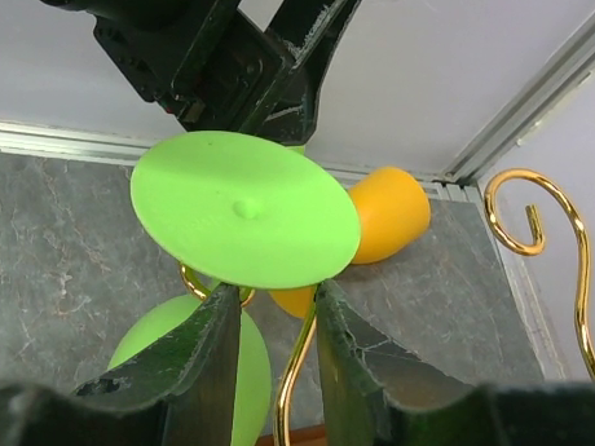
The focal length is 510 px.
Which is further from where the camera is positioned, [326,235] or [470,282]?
[470,282]

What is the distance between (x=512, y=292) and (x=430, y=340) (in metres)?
0.15

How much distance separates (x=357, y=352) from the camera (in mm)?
90

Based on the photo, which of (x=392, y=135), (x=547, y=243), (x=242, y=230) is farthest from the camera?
(x=392, y=135)

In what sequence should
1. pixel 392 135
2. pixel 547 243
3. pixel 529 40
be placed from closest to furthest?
pixel 529 40, pixel 547 243, pixel 392 135

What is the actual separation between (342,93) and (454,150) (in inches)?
8.01

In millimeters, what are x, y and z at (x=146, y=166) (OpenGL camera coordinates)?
(-47, 18, -157)

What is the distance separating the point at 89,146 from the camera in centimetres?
52.6

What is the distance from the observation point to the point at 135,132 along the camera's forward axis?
568 millimetres

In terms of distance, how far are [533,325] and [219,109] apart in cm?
50.1

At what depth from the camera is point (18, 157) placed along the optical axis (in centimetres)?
45.3

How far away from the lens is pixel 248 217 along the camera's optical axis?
0.16 m

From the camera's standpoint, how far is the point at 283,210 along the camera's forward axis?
6.45 inches

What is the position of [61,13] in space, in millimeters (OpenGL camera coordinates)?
(-205, 182, -435)

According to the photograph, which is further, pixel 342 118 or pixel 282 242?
pixel 342 118

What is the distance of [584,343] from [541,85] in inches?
18.36

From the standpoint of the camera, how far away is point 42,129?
532 mm

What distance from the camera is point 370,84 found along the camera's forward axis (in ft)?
1.84

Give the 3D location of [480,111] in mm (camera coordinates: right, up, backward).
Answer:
(223, 136, -625)

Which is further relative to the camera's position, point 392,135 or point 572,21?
point 392,135

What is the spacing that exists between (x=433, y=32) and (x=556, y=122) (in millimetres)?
194

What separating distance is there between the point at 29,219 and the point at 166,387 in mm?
411

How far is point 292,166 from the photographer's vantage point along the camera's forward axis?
7.07 inches
